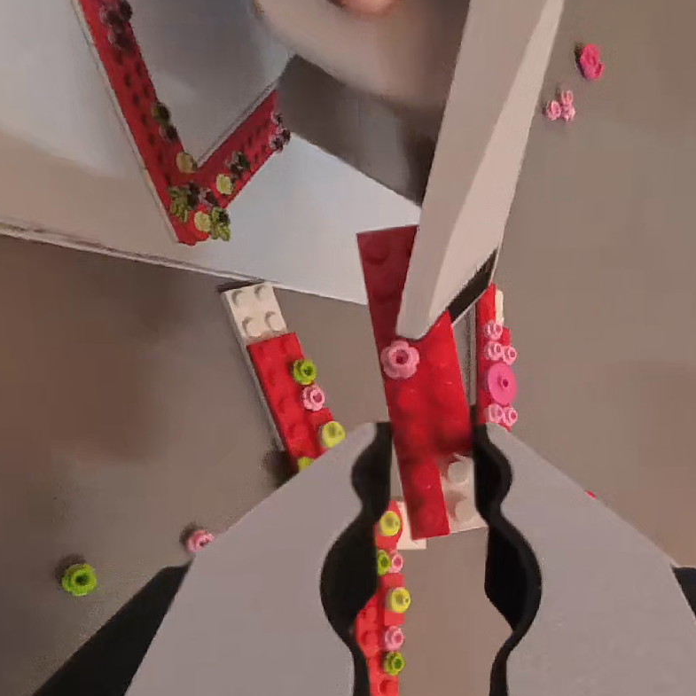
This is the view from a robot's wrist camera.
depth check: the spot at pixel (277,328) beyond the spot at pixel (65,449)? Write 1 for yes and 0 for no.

1

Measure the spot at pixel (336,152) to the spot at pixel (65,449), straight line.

about 0.096 meters

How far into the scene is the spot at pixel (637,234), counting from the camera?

about 0.370 meters

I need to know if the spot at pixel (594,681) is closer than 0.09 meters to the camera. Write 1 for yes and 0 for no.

1

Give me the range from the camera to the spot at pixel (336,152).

about 0.180 meters

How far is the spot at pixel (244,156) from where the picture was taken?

about 0.233 meters

